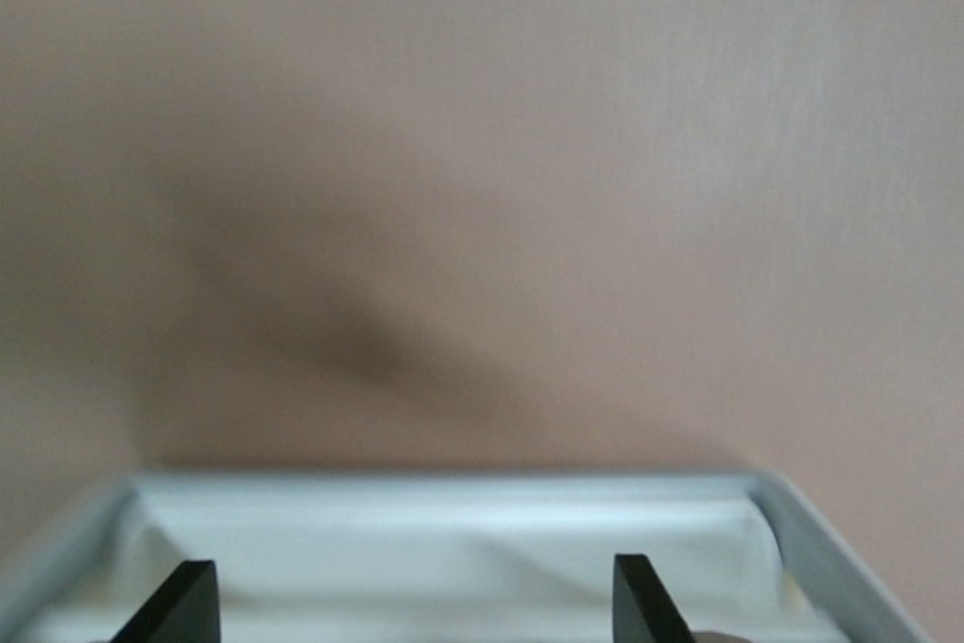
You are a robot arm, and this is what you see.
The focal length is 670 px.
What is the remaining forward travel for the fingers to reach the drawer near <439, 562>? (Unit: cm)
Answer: 10.2 centimetres.
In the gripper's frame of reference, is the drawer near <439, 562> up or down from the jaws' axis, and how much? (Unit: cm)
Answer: 4.5 centimetres down.
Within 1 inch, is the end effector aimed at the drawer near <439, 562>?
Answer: No.
